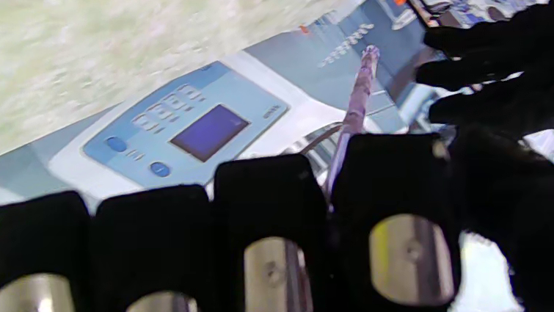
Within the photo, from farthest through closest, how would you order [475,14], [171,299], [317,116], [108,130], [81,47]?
[475,14], [317,116], [108,130], [81,47], [171,299]

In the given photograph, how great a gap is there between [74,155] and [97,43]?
22.5 centimetres

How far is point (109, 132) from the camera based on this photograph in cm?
57.6

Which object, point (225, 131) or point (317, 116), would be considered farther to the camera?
point (317, 116)

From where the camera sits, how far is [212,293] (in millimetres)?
63

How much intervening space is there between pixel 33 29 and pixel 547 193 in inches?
12.93

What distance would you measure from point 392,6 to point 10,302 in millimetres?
1298

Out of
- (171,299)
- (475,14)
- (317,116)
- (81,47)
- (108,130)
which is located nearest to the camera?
(171,299)

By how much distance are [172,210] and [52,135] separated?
54.3 cm

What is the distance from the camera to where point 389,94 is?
1043mm

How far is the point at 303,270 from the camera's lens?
6.4 centimetres

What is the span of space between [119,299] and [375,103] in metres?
0.974

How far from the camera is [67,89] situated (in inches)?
16.25

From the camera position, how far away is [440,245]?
6.2 cm

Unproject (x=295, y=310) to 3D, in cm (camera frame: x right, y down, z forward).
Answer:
(0.3, 2.3, 6.1)

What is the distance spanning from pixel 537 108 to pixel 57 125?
0.489 metres

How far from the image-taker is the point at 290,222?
67 mm

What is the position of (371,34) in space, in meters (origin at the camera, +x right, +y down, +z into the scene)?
(0.268, -0.346, 1.122)

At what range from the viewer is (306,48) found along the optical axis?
0.925 m

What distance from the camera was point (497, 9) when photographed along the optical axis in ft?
7.427

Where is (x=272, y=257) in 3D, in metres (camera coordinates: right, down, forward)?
(-0.001, 0.016, 0.064)

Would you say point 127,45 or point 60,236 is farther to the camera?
point 127,45

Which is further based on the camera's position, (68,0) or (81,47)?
(81,47)
